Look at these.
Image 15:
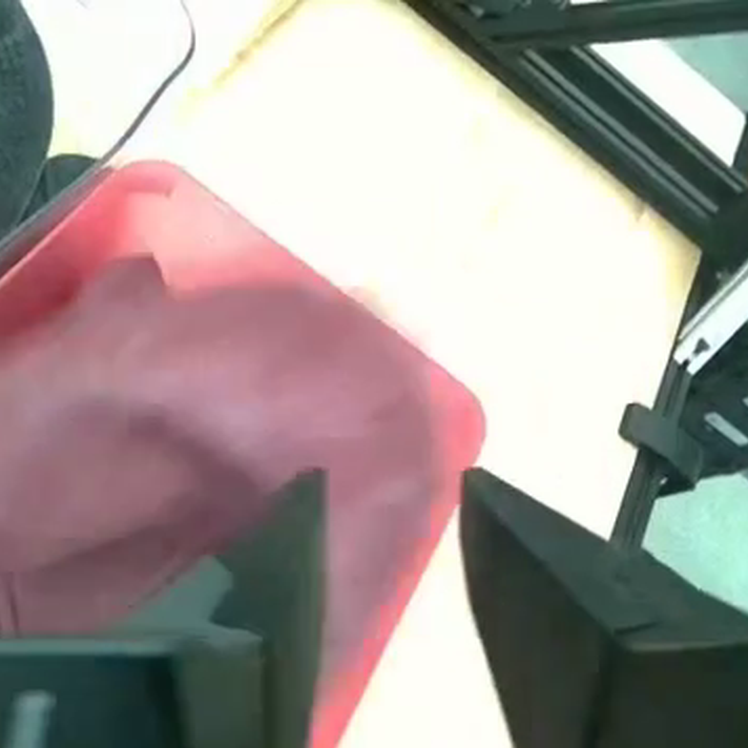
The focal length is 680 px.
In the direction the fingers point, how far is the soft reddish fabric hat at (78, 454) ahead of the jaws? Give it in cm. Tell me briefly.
Around 13.0 cm to go.
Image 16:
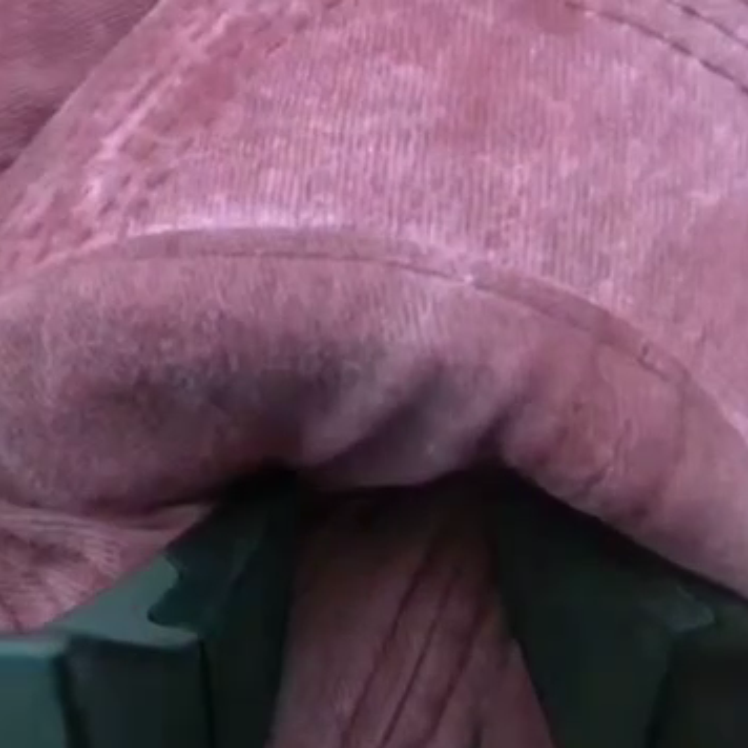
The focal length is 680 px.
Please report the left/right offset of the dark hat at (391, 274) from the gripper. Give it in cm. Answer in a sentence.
It's 0.4 cm to the left.
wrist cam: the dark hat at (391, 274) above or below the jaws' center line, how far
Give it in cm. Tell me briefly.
Estimate: 4.2 cm up.
